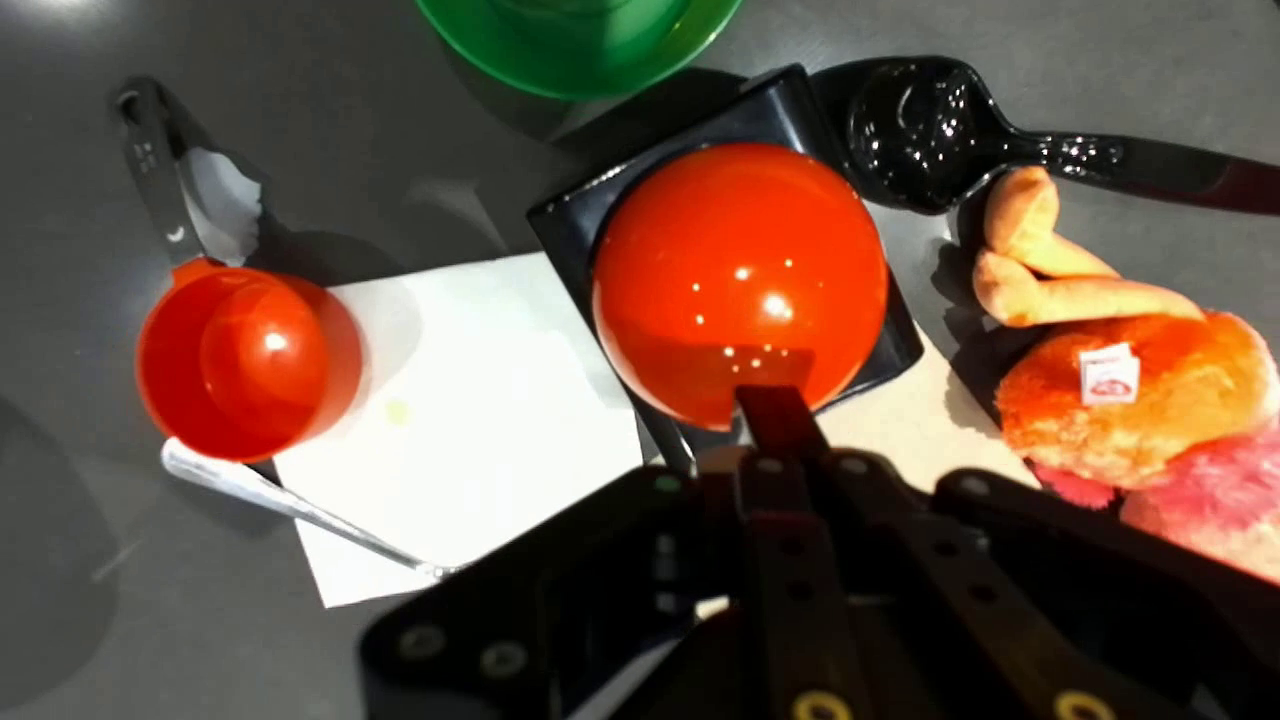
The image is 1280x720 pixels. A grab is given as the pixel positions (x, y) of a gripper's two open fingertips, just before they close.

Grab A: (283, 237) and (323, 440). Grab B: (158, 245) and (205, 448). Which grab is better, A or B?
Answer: A

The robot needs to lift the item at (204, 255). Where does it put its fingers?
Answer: [[154, 300], [366, 282]]

